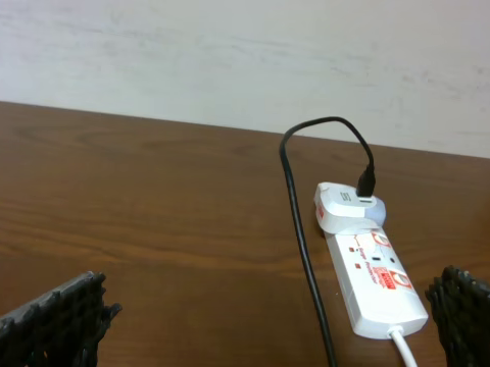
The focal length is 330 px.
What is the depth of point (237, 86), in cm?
56.9
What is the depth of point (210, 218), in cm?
37.9
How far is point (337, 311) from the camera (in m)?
0.29
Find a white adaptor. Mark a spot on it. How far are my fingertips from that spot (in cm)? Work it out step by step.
Where the fingertips would meet: at (260, 303), depth ≈ 9.5 cm
White adaptor: at (388, 314), depth ≈ 27.0 cm
Ahead = object depth - fingertip depth = 27.0 - 9.5 = 17.5 cm
Right of the fingertips ≈ 10.4 cm
Down from the fingertips ≈ 7.4 cm
Total distance = √(ahead² + right² + down²) = √(17.5² + 10.4² + 7.4²) = 21.7 cm
